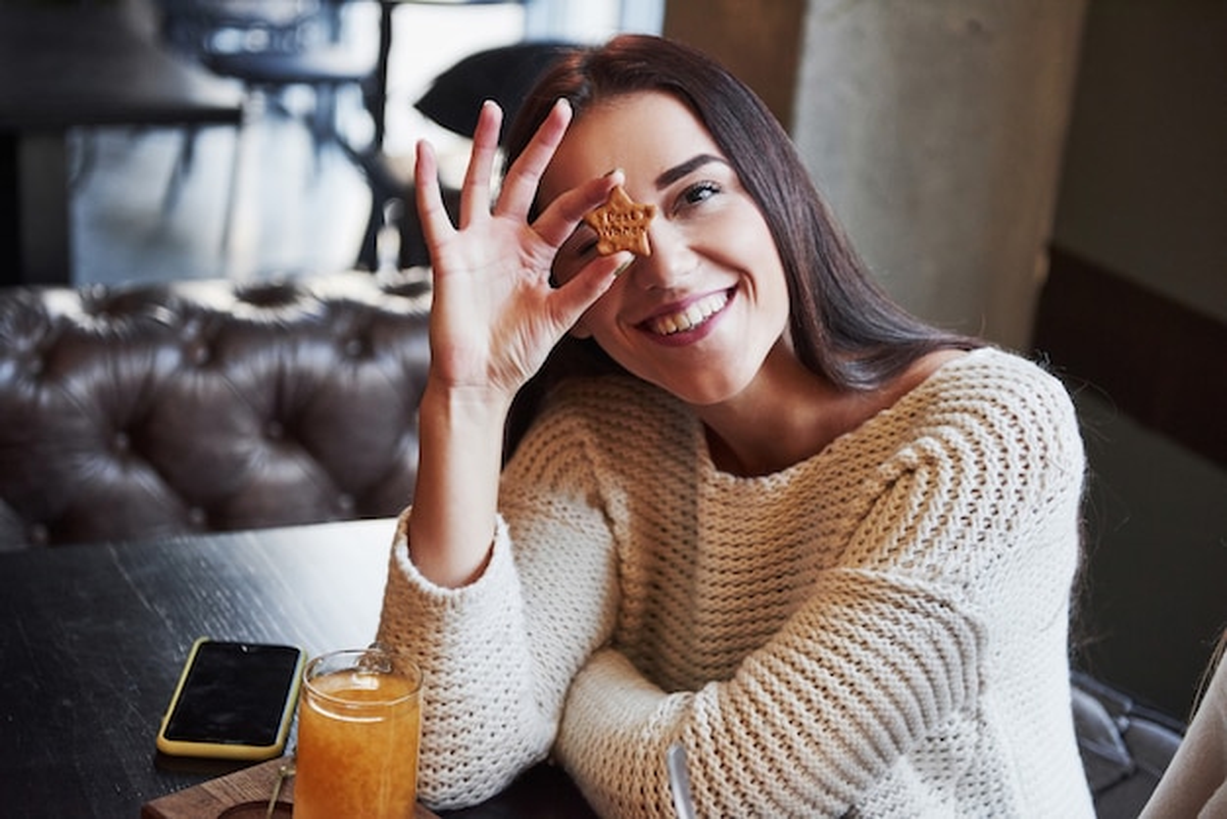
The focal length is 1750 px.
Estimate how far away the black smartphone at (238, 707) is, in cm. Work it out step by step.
Edges: (157, 750), (302, 651)
True size across the view ≈ 14.8 cm
Size in the image = sqrt((302 - 157)^2 + (750 - 651)^2) = 176 px
Distance = focal length * true size / size in the image = 1750 * 14.8 / 176 = 147.2 cm
